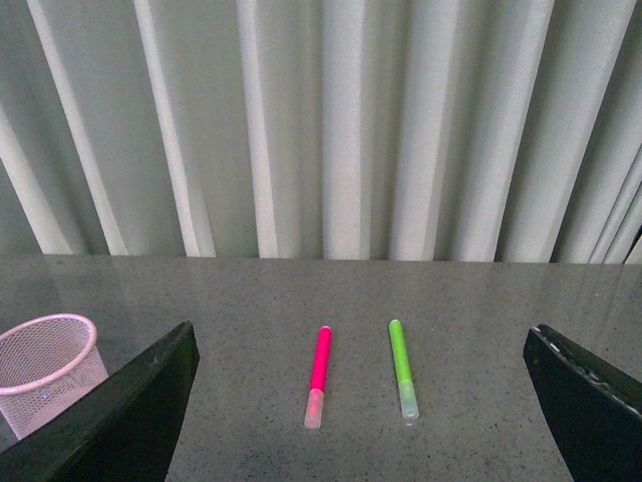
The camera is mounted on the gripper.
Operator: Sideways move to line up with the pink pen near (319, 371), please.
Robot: 11 mm to the left
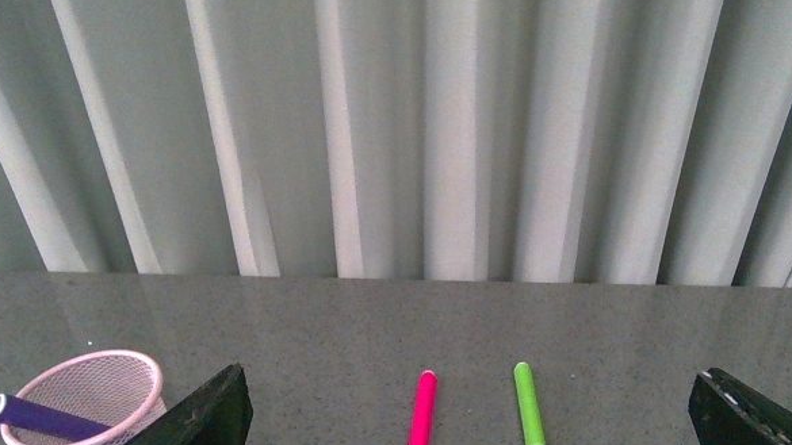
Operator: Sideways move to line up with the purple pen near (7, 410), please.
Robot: 231 mm to the left
